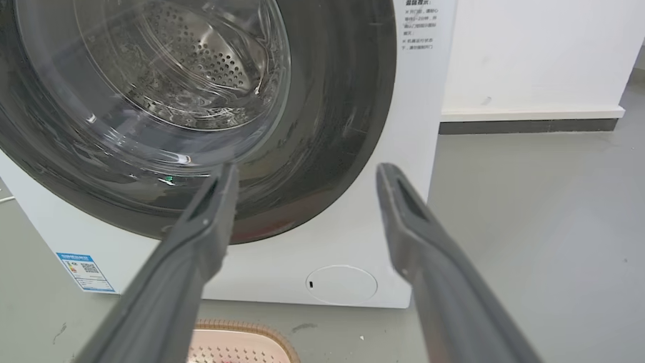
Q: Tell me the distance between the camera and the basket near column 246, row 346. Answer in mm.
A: 501
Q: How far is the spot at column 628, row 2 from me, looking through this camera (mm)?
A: 835
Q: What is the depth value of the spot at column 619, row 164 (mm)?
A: 944
